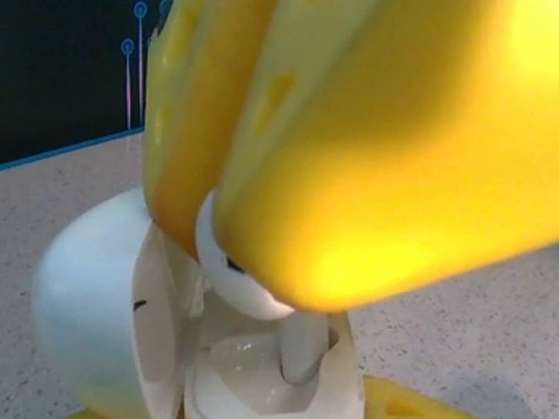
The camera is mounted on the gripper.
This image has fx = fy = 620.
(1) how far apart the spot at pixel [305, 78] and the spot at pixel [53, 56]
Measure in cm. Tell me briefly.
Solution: Just about 62.5 centimetres.
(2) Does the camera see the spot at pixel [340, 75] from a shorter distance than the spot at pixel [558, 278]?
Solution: Yep.
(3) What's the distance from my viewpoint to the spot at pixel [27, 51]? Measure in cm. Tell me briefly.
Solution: Close to 58.7 centimetres.
